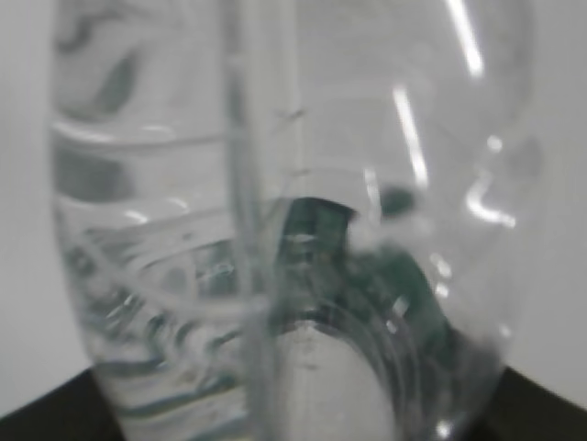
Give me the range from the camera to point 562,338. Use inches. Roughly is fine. 11
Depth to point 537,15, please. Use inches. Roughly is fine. 12
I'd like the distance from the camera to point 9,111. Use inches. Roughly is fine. 11
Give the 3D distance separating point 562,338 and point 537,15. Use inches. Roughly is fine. 8
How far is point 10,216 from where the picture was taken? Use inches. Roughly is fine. 11
